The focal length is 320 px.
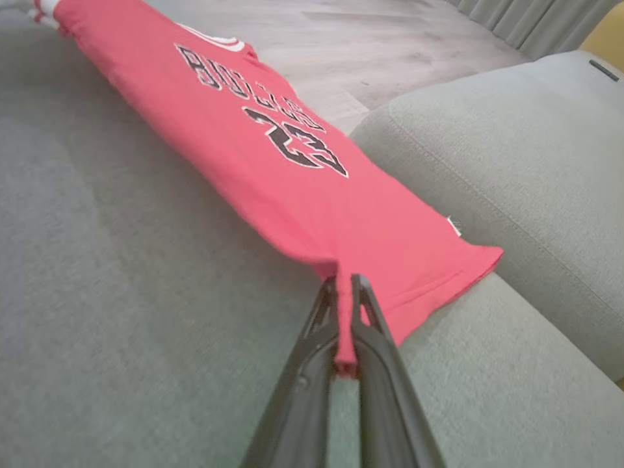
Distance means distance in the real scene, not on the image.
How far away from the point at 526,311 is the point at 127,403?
30.9cm

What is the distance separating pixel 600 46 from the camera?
74.31 inches

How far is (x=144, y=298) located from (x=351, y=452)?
129 mm

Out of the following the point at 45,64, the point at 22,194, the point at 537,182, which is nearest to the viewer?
the point at 22,194

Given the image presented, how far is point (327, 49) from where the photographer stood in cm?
143.4

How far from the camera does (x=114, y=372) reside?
0.480ft

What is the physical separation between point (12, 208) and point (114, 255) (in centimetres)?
6.2

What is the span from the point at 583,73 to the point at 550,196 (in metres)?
1.149

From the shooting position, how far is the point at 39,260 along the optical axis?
0.171 meters

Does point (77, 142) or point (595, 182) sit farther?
point (595, 182)

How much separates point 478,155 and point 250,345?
17.47 inches

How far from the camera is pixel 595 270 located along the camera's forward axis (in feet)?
1.277

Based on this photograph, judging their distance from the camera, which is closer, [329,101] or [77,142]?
[77,142]

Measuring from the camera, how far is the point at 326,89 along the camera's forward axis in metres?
1.207

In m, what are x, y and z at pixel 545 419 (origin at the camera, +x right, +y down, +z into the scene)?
(0.159, 0.126, 0.192)

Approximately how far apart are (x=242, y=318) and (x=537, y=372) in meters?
0.220

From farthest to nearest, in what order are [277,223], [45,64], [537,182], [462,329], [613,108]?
[613,108] → [537,182] → [45,64] → [462,329] → [277,223]

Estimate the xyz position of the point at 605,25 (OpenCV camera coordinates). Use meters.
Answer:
(1.825, -1.318, 1.849)

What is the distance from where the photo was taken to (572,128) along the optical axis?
63.6 centimetres

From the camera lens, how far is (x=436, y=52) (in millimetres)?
1941

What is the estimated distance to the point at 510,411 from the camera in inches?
7.33

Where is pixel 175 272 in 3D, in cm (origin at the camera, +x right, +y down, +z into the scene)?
(-7.5, 2.2, 18.4)

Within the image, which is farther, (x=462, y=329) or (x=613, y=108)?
(x=613, y=108)
